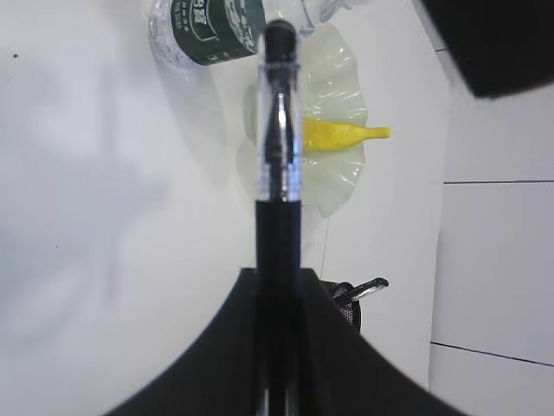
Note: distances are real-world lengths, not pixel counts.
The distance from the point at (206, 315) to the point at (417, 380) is 717 mm.
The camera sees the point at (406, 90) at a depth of 890 mm.
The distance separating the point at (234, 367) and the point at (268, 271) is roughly 28 mm.
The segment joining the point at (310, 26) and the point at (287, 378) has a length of 253 mm.
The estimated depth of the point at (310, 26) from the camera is 296 mm.
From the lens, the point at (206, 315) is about 390 mm away.
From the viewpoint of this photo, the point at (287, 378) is 99 mm away.
